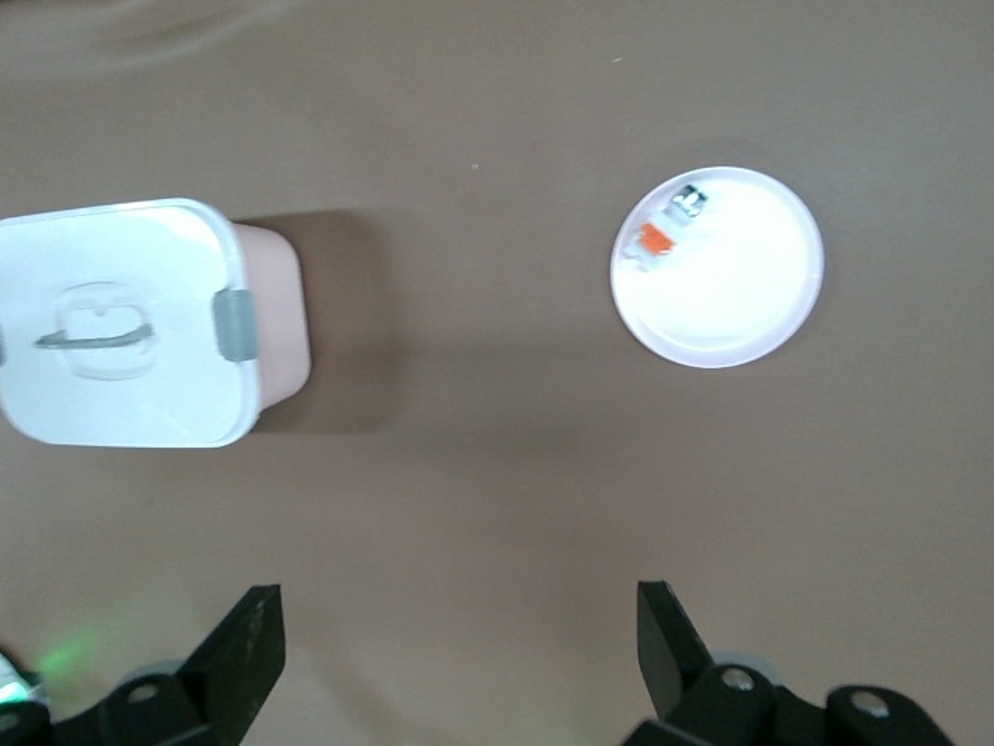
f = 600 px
the white plate distance from viewpoint: 56.4 centimeters
the white plate width across: 18.8 centimeters
